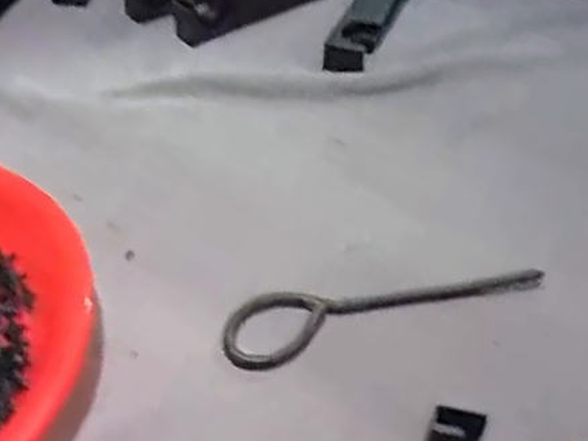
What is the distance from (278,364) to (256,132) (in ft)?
0.62

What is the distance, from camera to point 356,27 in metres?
0.59

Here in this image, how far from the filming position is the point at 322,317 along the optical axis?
16.58 inches

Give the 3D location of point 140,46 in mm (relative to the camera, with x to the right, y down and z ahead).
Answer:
(-117, -133, 615)

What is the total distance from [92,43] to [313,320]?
1.053ft

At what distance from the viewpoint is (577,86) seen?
576mm

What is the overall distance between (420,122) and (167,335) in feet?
0.76

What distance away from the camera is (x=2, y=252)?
43.2 centimetres

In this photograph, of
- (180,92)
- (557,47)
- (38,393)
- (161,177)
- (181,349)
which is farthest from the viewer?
(557,47)

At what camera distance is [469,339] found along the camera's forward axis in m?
0.42

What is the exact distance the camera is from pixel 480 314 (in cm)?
42.8

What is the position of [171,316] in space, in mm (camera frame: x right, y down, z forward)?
(-65, 51, 431)

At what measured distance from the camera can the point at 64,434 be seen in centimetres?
36.0

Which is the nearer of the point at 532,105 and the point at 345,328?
the point at 345,328

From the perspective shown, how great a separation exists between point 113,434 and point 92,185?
6.97 inches

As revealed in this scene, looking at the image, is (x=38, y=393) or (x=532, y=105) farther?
(x=532, y=105)

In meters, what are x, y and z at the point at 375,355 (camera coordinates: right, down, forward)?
(0.042, 0.069, 0.411)

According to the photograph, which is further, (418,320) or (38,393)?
(418,320)

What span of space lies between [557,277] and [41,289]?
0.28 metres

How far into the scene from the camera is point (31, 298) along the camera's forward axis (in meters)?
0.41

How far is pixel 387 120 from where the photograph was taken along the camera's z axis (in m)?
0.54

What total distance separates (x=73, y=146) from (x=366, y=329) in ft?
0.74

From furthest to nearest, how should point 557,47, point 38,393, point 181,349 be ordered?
point 557,47
point 181,349
point 38,393
